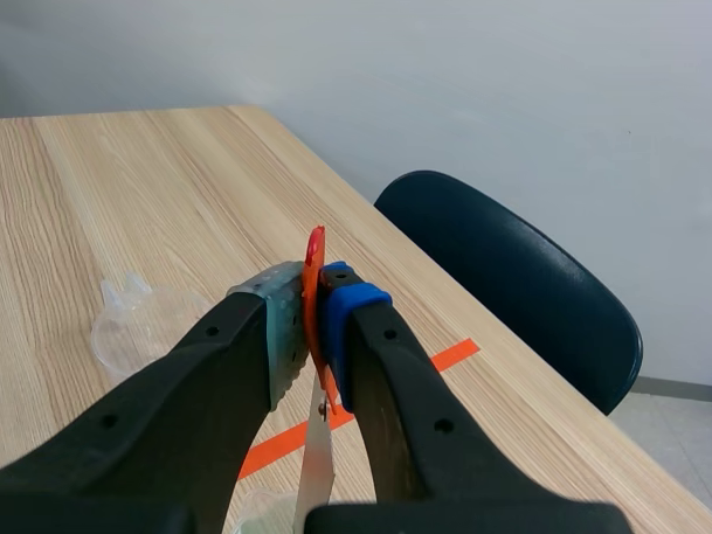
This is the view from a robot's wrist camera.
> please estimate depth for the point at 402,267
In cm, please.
62.9 cm.
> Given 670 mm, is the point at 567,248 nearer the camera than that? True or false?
False.
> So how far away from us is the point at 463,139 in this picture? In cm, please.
96.5 cm.
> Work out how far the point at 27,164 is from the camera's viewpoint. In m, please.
0.623 m.
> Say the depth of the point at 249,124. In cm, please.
85.5 cm.
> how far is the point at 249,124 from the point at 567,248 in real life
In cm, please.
82.5 cm.
